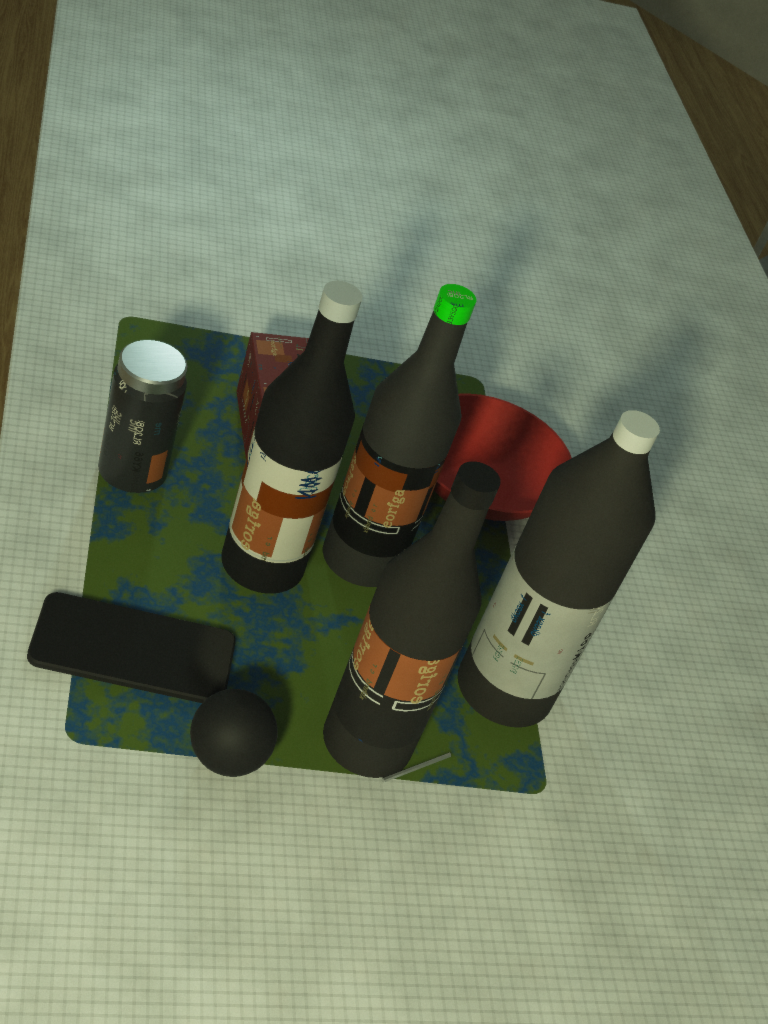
<question>Using depth, how far is the bottle located at (412, 635) from the spot at (565, 685)? Reply in plain English.</question>
<answer>Around 289 mm, point to point.</answer>
<question>I'd like to know which is nearer the camera: the bottle located at (412, 635) or the spot at (158, 316). Reply in plain English.</question>
<answer>The bottle located at (412, 635) is in front.</answer>
<question>From the spot at (77, 14), how far is the spot at (0, 699)? Reply in plain English.</question>
<answer>My estimate is 1136 mm.</answer>
<question>So how far is the spot at (37, 803) from the spot at (158, 316)? Reply in plain English.</question>
<answer>Straight line: 606 mm.</answer>
<question>camera to the spot at (37, 803) distance pls
Reply in plain English.</question>
<answer>Roughly 1038 mm.</answer>
<question>Tell me the distance from the viewpoint to the spot at (565, 685). Reply in plain English.</question>
<answer>The spot at (565, 685) sits about 1258 mm away.</answer>
<question>What is the distance between the camera and the spot at (495, 552)? Reply in plain English.</question>
<answer>1356 mm or so.</answer>
